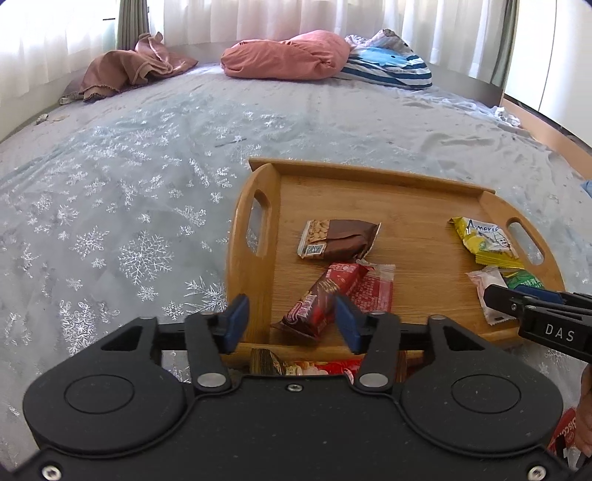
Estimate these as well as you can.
Query: From where this photo was taken, how far away is the spot at x=383, y=85?
Result: about 107.9 centimetres
Query: Is the spot at x=357, y=141 in front of the spot at x=337, y=69, as seen from the camera? True or false?
Result: true
Query: Which sits further from the lens, the spot at x=207, y=253 or the spot at x=453, y=138?
Result: the spot at x=453, y=138
Query: Calculate the distance from the spot at x=453, y=138 to the spot at x=357, y=141.
Result: about 32.8 centimetres
